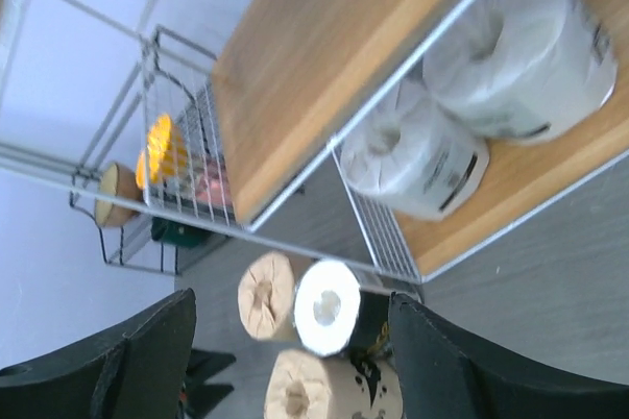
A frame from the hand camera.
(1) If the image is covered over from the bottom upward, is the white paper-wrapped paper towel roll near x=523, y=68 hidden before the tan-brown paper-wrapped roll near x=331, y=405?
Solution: no
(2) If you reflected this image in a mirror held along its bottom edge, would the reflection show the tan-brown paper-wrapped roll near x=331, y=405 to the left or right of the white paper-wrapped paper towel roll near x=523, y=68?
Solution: left
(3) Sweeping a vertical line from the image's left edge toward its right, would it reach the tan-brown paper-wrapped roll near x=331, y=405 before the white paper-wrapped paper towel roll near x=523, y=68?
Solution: yes
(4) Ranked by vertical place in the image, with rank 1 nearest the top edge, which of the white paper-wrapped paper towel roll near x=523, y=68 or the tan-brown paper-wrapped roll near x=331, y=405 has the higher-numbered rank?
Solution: the tan-brown paper-wrapped roll
